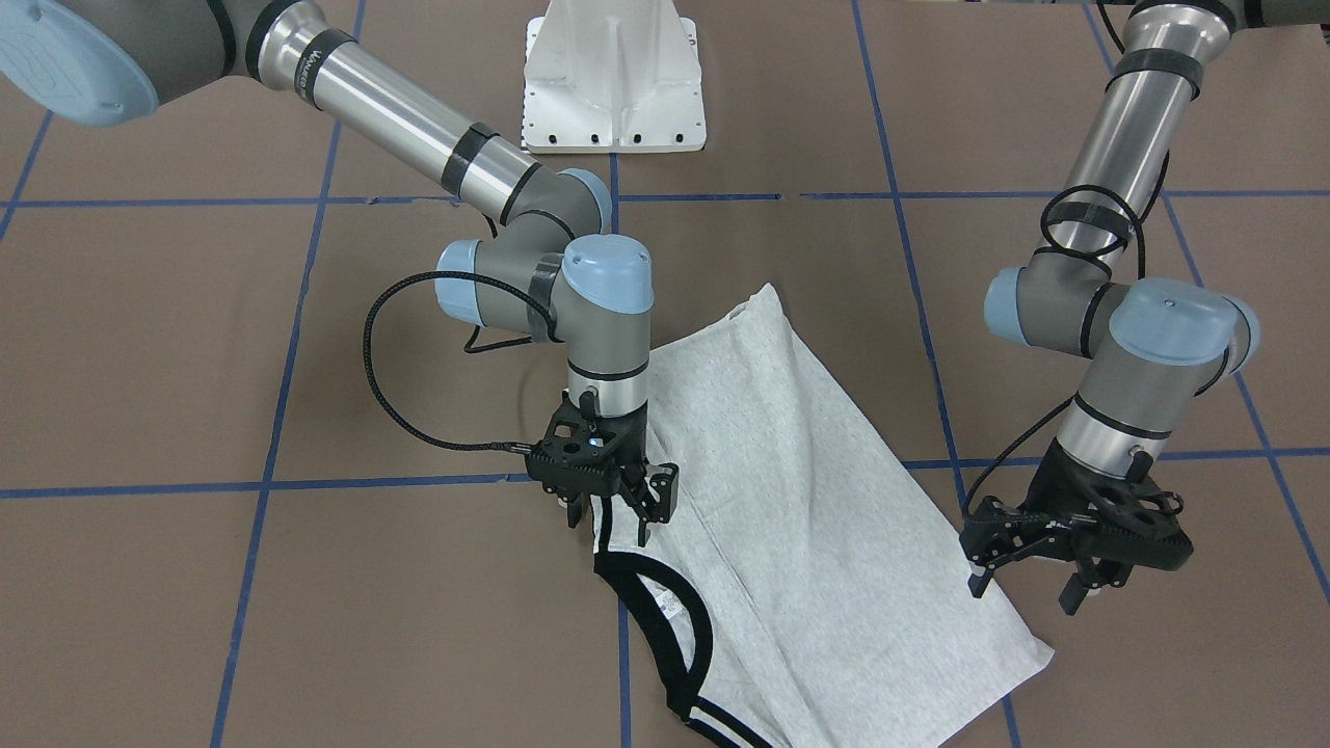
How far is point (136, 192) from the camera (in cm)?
96.9
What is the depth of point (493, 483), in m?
0.820
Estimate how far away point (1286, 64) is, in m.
1.182
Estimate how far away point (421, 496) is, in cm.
81.4
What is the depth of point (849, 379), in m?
0.893
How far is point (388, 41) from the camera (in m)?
1.109
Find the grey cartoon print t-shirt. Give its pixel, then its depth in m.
(826, 610), 0.770 m
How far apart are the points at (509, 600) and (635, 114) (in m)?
0.689
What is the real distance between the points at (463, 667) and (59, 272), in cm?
73.3
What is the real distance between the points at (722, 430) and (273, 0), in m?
0.628
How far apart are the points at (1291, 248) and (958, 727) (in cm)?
85.0
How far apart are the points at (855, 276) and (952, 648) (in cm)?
47.4
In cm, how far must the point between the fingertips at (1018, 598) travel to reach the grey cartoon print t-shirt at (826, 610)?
18.9
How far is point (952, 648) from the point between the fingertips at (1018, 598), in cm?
9.7
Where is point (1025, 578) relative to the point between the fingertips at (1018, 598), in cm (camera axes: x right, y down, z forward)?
6.1, 1.0, 11.1
